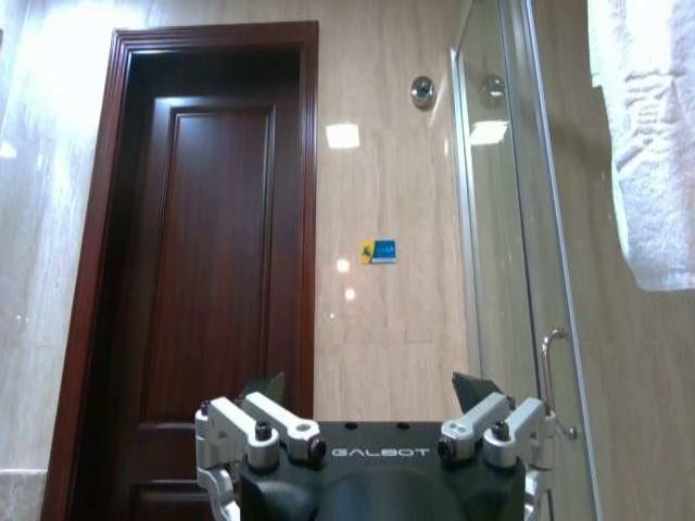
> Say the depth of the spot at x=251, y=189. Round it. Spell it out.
one hundred thirty-eight centimetres
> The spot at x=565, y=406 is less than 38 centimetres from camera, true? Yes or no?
no
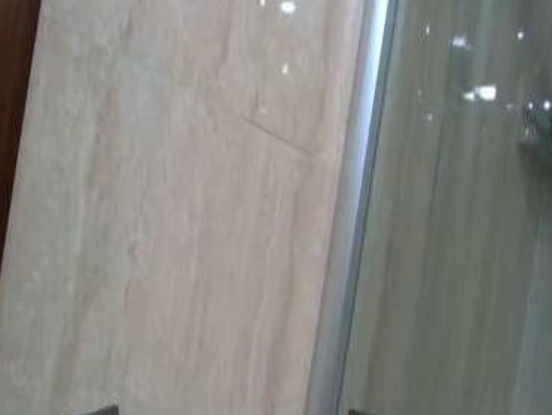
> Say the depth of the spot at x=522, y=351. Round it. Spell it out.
sixty-two centimetres
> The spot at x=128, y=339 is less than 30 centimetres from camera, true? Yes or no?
no
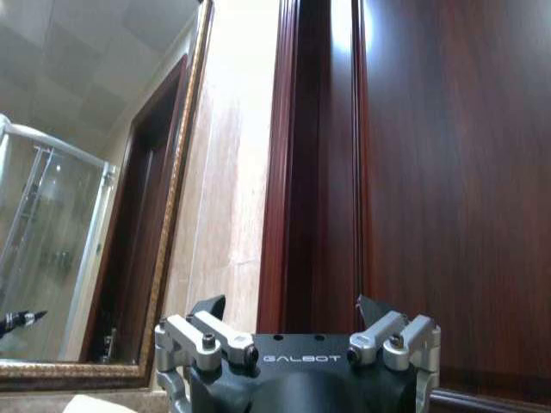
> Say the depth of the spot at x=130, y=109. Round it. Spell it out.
two hundred fifteen centimetres
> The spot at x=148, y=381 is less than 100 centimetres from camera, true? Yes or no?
yes
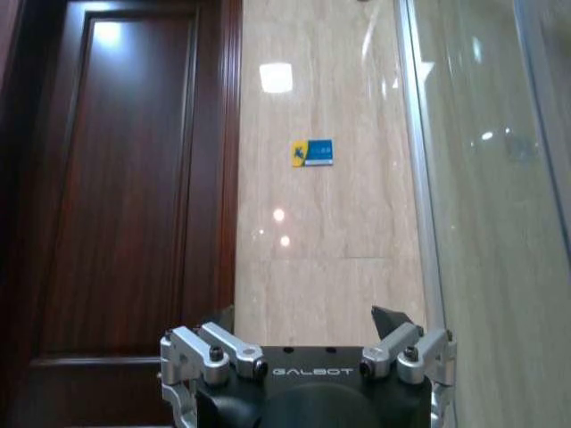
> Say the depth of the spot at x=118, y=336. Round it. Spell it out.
eighty-five centimetres
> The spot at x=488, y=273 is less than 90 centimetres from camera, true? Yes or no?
yes
